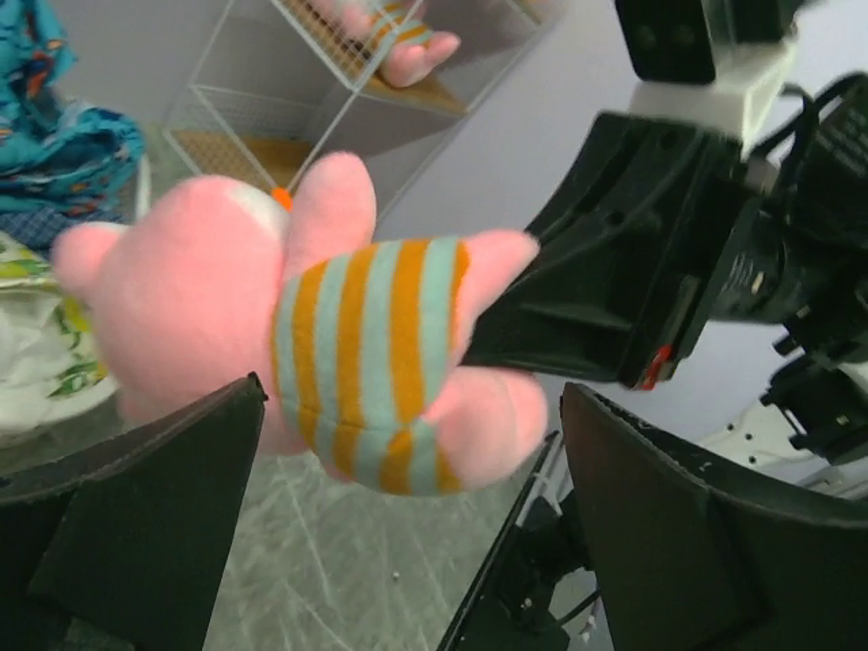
<question>For someone standing opposite the camera and facing it, is the pink toy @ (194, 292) to their left or right of the striped belly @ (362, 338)?</question>
<answer>right</answer>
<question>Which of the striped belly or the pink toy would a right-to-left scan of the image pass over first?</question>
<answer>the striped belly</answer>
